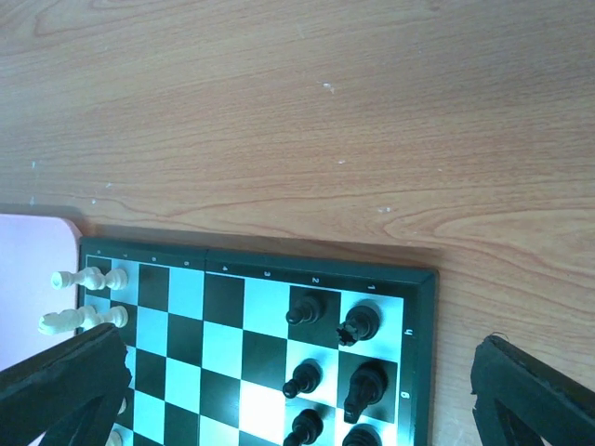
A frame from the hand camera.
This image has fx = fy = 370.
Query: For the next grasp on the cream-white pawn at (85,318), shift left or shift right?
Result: left
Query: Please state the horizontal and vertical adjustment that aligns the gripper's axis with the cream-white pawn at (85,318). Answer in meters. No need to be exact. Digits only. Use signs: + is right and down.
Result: -0.17, 0.12
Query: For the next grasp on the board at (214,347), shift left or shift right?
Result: left
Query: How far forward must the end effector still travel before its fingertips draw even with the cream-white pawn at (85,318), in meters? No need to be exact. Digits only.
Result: 0.15
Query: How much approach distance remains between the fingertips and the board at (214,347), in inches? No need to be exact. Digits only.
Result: 4
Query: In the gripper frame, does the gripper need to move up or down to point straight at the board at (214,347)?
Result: down
